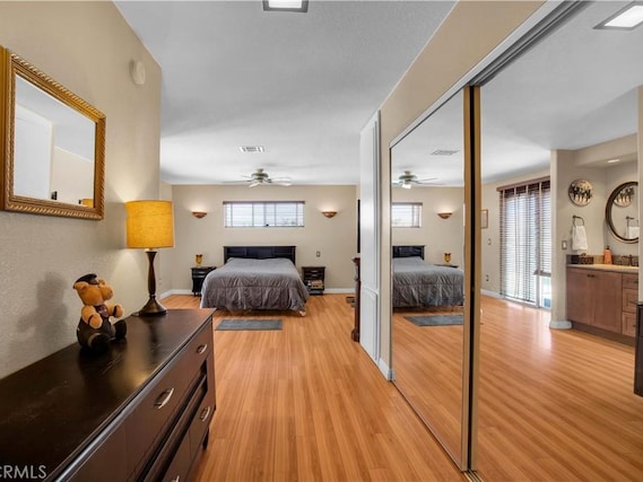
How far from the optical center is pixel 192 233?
283 inches

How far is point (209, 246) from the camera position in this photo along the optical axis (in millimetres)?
7217

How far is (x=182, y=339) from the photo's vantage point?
1.40m

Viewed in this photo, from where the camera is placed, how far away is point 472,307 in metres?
1.69

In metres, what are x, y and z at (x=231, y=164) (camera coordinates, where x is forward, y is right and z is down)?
(5.27, -1.61, -1.36)

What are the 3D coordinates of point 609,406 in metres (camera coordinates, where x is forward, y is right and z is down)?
(2.04, 1.92, 1.11)

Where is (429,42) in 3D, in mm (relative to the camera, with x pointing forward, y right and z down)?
(2046, 733, -1351)

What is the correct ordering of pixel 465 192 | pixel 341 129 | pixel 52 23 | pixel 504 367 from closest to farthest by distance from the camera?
pixel 52 23, pixel 465 192, pixel 504 367, pixel 341 129

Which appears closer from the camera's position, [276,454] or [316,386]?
[276,454]

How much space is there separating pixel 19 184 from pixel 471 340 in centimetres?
216

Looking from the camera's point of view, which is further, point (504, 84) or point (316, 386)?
point (316, 386)

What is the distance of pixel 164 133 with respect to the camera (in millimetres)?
3654

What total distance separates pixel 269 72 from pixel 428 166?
1497mm

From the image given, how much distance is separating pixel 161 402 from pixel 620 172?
2.37 meters

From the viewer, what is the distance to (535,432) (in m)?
2.00

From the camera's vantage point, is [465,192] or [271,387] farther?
[271,387]

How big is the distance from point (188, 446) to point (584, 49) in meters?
2.92

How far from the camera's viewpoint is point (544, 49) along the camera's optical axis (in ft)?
5.71

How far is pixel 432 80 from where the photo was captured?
2.04m

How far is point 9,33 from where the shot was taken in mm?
1006

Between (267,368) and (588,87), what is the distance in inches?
133

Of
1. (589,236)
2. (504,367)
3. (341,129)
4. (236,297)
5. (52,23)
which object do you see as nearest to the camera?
(52,23)

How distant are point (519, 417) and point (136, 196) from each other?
10.0ft
